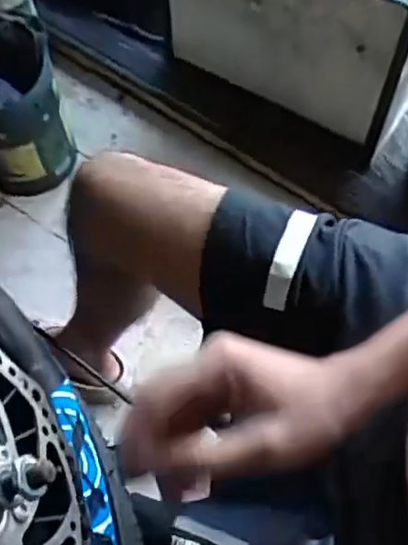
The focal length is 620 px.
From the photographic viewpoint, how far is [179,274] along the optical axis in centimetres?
51.9

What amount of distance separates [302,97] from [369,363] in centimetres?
75.4

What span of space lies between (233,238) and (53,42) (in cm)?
88.2

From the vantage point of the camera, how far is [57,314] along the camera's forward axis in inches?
41.08

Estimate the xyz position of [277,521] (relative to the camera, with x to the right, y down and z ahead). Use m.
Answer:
(0.054, 0.184, 0.429)

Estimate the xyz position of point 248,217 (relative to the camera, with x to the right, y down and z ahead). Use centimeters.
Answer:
(3.6, -3.8, 51.3)

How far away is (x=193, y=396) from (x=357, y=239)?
0.25 meters

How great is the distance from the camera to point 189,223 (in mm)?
514

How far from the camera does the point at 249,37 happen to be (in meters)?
1.01

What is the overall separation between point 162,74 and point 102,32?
5.66 inches

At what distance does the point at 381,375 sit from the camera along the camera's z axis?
34.2 cm

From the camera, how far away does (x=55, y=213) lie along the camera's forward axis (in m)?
1.09

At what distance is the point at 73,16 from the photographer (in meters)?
1.24

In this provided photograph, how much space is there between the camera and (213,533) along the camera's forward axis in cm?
40.9

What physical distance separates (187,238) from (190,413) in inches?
8.47

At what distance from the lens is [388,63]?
911 mm

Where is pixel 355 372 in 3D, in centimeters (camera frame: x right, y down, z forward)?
(8.4, 5.8, 34.0)
